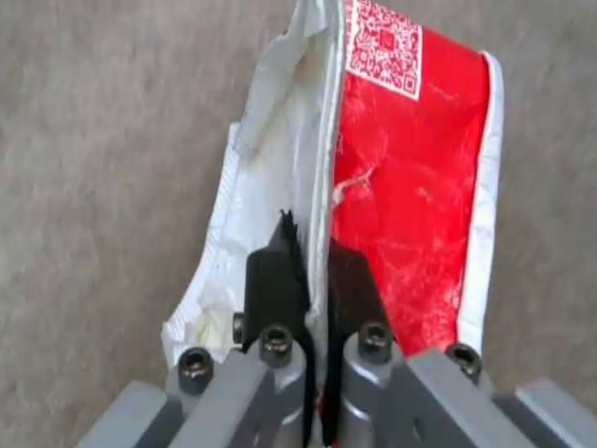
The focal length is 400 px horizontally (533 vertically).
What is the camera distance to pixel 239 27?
214 millimetres

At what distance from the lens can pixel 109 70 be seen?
0.632 feet

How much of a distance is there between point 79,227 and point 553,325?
21.2 centimetres

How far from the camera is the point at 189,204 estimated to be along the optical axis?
6.97 inches

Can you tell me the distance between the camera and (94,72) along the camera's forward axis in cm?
19.1

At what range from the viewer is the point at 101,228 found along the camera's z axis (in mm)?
166

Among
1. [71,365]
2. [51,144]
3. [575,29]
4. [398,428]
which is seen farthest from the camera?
[575,29]

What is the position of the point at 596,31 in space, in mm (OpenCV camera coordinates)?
(176, -86, 257)

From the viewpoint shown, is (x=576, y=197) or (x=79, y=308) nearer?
(x=79, y=308)

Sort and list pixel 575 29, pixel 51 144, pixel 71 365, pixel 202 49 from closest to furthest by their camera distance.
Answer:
1. pixel 71 365
2. pixel 51 144
3. pixel 202 49
4. pixel 575 29

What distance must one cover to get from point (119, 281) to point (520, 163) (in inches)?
7.86

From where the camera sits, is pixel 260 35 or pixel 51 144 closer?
pixel 51 144

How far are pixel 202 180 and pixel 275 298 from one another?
9.0 centimetres

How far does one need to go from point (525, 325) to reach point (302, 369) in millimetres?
138

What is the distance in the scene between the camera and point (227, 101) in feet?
0.65

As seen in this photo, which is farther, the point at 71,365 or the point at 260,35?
the point at 260,35

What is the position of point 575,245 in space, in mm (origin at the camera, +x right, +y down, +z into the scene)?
(133, 8, 204)

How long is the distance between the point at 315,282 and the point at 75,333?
105 mm

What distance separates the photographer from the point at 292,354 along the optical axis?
0.09m

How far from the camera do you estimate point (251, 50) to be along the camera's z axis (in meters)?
0.21

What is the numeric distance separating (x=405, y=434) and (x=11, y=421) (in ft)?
0.46

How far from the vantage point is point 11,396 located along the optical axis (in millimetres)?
139

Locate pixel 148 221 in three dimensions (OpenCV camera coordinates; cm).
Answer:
(-6.6, -0.1, 17.1)
